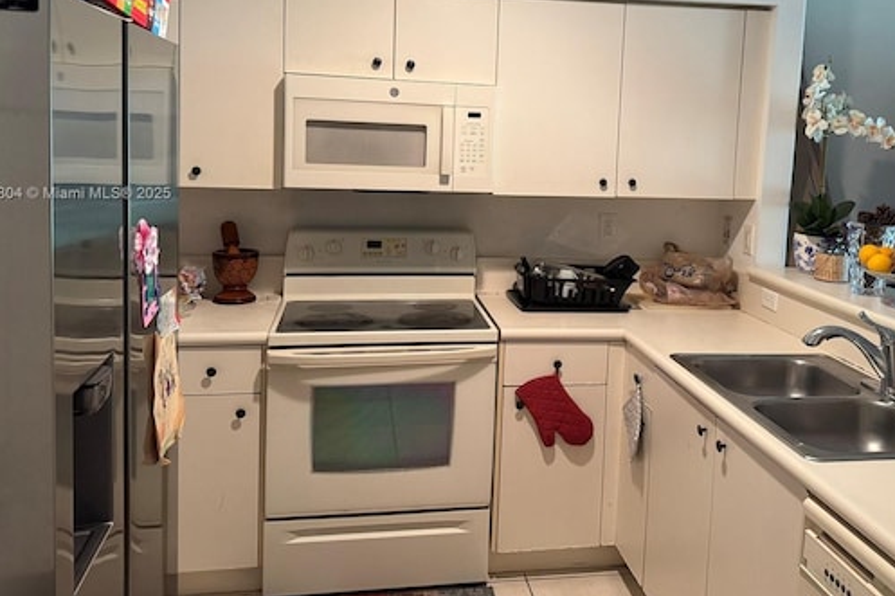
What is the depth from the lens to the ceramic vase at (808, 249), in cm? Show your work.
Edges: (806, 234), (806, 273)
Real size parallel to the image plane ≈ 14.6 cm
Size in the image = 273 - 234 = 39 px
Focal length ≈ 770 px
Depth = focal length * real size / size in the image = 770 * 14.6 / 39 = 288.3 cm
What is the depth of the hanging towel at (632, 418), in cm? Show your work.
Edges: (635, 379), (637, 456)
Real size parallel to the image plane ≈ 24.9 cm
Size in the image = sqrt((637 - 635)^2 + (456 - 379)^2) = 77 px
Depth = focal length * real size / size in the image = 770 * 24.9 / 77 = 249.0 cm
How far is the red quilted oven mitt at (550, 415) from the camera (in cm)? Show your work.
Edges: (533, 378), (581, 446)
Real size parallel to the image plane ≈ 27.5 cm
Size in the image = sqrt((581 - 533)^2 + (446 - 378)^2) = 83 px
Depth = focal length * real size / size in the image = 770 * 27.5 / 83 = 255.1 cm
